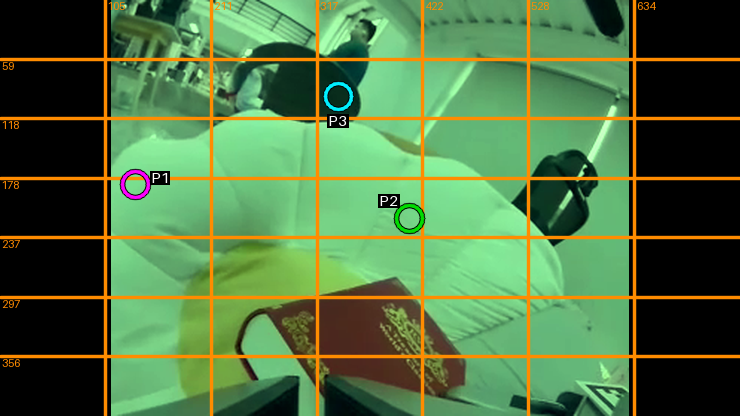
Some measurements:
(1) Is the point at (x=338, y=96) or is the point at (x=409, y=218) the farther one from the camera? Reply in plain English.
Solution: As for the point at (x=338, y=96) and the point at (x=409, y=218), the farther away is the point at (x=338, y=96).
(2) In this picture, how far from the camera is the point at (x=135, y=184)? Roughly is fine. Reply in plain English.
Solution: From the lens, the point at (x=135, y=184) is about 19cm away.
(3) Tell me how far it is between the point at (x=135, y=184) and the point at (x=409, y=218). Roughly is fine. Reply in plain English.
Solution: In the real scene, the point at (x=135, y=184) and the point at (x=409, y=218) are separated by 46cm, point to point.
